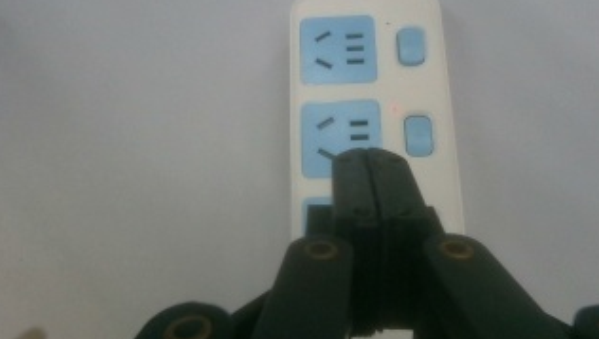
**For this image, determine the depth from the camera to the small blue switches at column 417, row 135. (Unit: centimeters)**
about 17.4 centimetres

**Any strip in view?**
yep

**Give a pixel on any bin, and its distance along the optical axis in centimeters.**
This photo doesn't show any bin.

